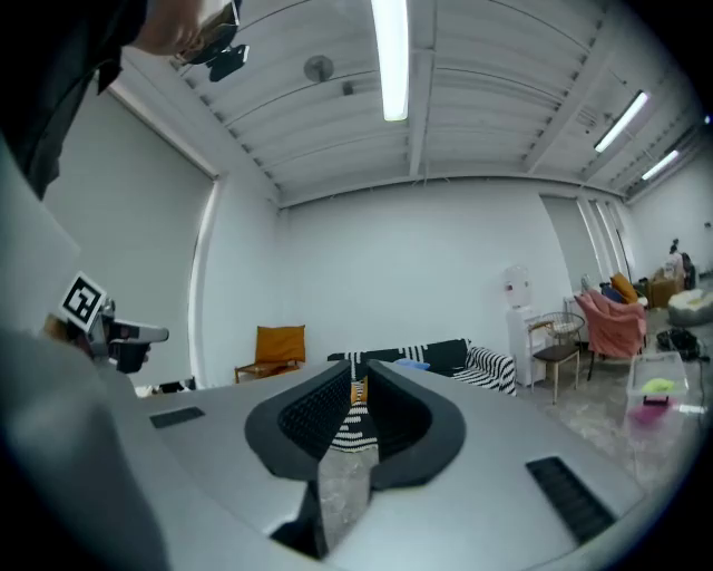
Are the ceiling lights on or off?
Switched on
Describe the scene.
A wide fisheye view from a gripper shows a large white room with a ribbed ceiling and bright strip lights. A black-and-white patterned couch sits by the far wall, with an orange chair to its left and a water dispenser to its right. Further right are a pink chair, a clear plastic bin and assorted clutter, while part of a person and a square black-and-white marker appear on the left.
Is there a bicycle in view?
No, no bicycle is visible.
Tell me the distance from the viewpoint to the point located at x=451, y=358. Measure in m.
~1.49 meters
